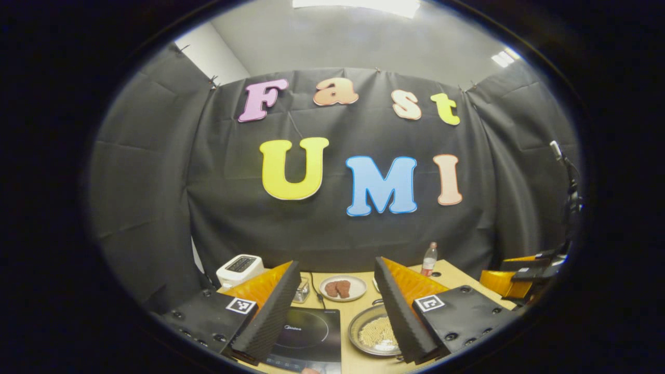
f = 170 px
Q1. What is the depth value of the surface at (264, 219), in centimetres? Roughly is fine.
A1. 79 centimetres

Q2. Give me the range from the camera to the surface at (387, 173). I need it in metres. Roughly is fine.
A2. 0.80 metres

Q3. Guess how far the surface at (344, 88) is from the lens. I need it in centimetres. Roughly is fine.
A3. 80 centimetres

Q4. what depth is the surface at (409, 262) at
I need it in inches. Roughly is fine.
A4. 32 inches

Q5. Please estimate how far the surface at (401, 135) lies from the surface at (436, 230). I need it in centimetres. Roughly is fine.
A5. 64 centimetres

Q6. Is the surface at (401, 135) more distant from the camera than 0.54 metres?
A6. yes

